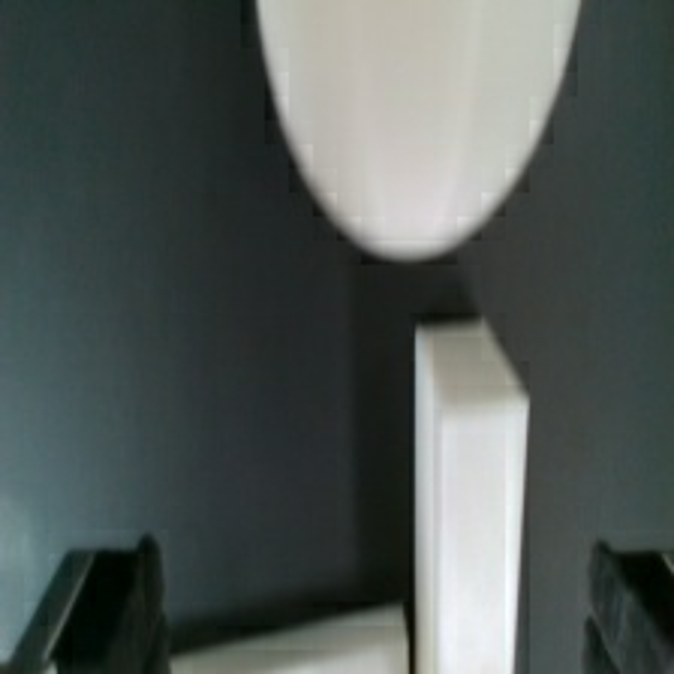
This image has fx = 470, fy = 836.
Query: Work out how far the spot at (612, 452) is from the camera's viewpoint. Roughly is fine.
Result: 6 in
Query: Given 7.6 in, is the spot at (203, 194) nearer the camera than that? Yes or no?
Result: yes
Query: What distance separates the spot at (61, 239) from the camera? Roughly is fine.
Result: 5 in
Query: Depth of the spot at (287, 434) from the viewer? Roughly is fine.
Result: 6 in
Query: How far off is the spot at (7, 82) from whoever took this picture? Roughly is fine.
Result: 5 in
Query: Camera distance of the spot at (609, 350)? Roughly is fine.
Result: 6 in
